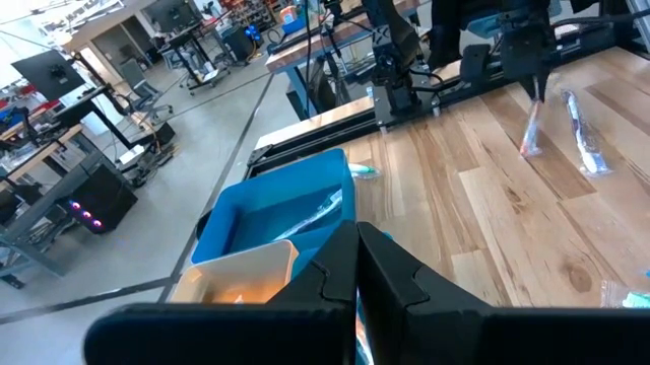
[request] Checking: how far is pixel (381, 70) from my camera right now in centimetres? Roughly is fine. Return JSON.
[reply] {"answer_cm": 61}
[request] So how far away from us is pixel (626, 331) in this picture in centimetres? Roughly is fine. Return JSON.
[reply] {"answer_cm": 3}
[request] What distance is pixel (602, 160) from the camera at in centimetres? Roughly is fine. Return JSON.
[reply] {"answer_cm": 40}
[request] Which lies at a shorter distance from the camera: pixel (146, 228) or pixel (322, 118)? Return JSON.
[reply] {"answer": "pixel (322, 118)"}
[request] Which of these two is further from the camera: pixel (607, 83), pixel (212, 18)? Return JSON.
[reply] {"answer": "pixel (212, 18)"}
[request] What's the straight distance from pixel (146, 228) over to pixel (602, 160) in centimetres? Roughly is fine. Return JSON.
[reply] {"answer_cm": 310}
